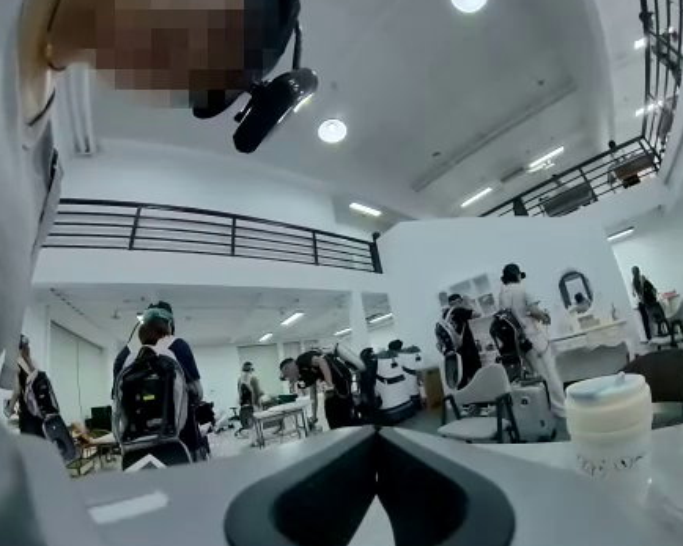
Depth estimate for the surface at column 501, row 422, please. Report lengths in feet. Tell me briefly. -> The depth is 3.1 feet.
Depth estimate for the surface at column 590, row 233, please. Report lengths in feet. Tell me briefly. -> The depth is 6.9 feet.
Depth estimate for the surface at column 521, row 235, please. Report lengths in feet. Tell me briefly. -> The depth is 9.2 feet.
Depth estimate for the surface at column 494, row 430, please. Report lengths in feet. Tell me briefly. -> The depth is 3.1 feet.
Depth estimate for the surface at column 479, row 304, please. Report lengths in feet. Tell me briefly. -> The depth is 10.1 feet.
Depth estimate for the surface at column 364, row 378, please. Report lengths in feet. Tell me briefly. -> The depth is 9.4 feet.
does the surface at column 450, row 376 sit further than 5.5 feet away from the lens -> Yes.
